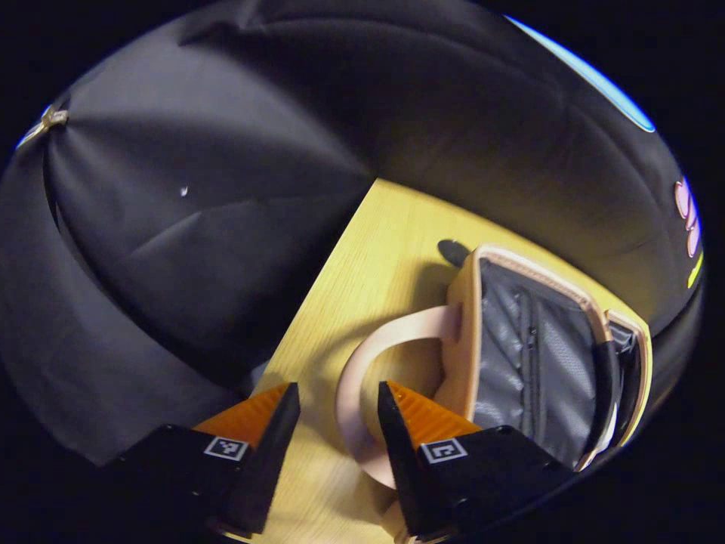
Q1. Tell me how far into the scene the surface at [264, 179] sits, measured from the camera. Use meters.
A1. Approx. 0.304 m.

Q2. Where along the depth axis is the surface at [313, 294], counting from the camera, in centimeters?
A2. Approx. 21.5 cm.

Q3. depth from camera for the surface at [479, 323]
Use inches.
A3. Approx. 5.6 in.

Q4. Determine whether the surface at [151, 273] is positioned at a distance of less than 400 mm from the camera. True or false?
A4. True.

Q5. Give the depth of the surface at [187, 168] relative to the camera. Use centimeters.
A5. Approx. 22.4 cm.

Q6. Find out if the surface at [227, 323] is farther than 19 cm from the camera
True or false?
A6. True.

